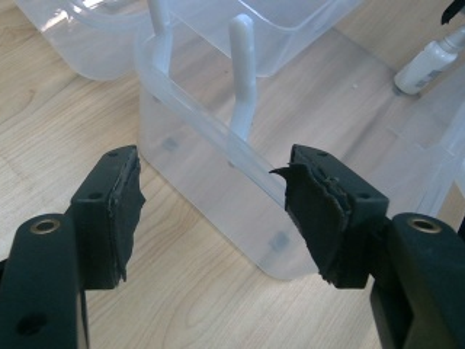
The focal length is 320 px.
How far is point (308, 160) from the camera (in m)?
0.100
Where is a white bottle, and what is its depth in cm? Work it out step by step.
Position in the image: (436, 57)
Endpoints: (428, 43), (448, 64)
Size in pixels = sqrt((448 - 428)^2 + (64 - 43)^2) = 29 px
Actual size: about 2.9 cm
Depth = focal length * actual size / size in pixels = 320 * 2.9 / 29 = 32.0 cm
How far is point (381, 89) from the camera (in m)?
0.355
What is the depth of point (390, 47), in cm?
39.6
